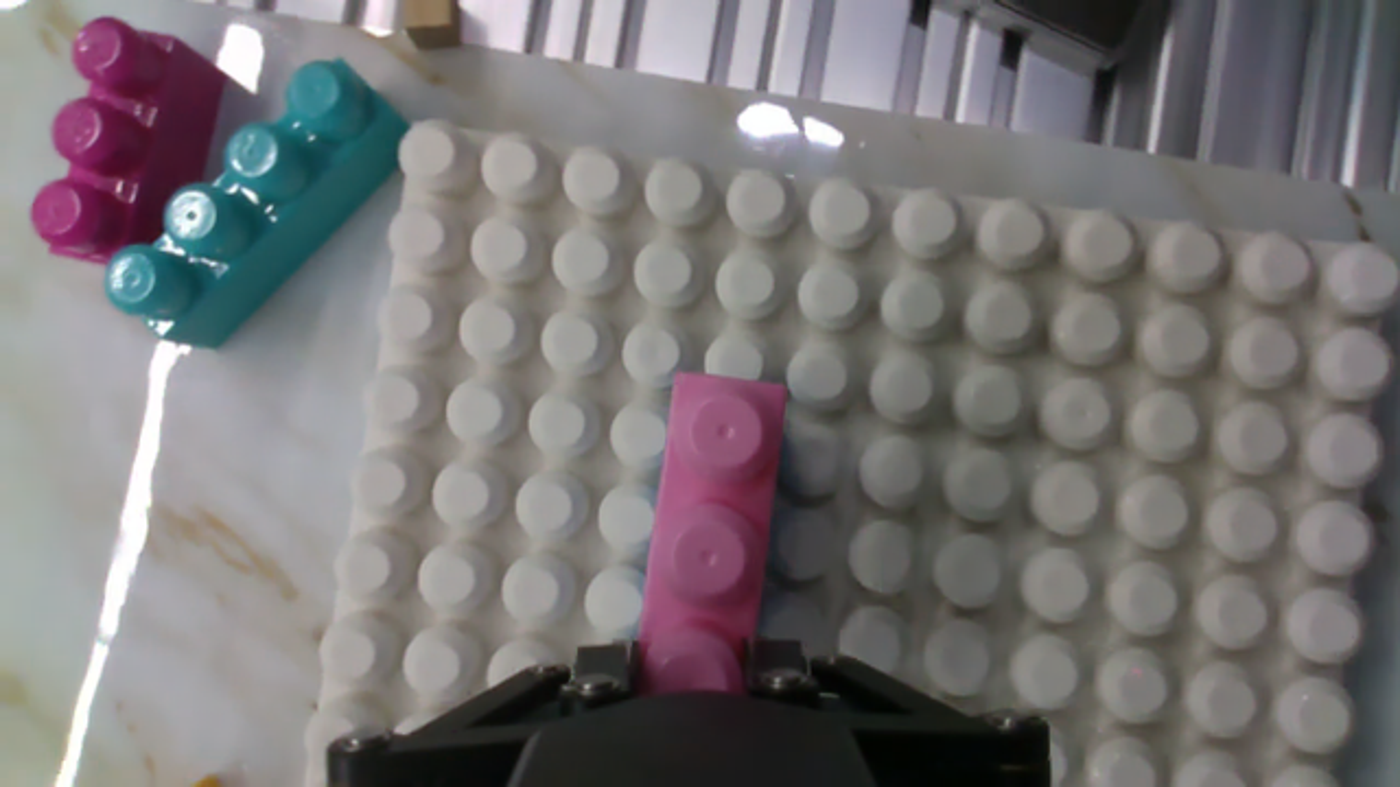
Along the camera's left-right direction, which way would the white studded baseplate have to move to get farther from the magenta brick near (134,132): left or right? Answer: Right
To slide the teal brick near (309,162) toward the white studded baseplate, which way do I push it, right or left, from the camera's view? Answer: Right
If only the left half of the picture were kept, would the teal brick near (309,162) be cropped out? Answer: No
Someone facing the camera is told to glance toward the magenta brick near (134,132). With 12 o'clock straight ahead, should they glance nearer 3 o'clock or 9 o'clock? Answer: 3 o'clock
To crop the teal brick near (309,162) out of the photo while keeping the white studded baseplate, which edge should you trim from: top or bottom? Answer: Top
